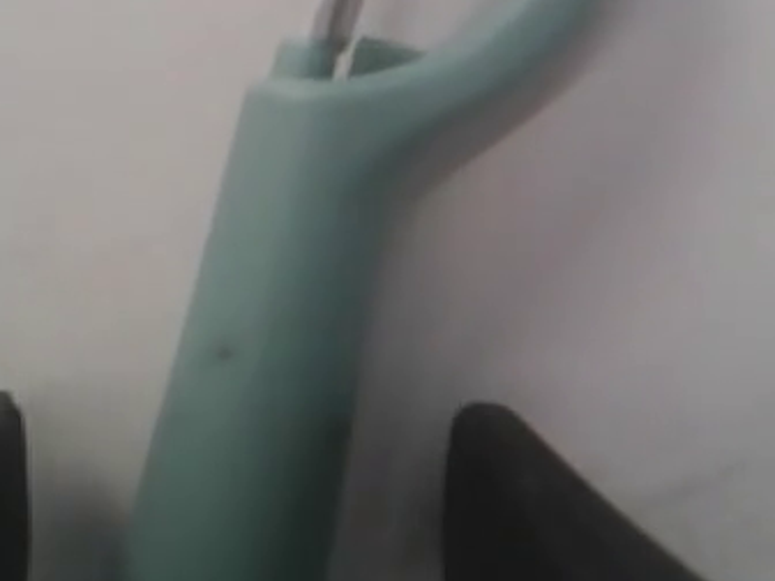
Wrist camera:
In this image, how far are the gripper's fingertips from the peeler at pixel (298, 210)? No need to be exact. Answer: About 0.03 metres
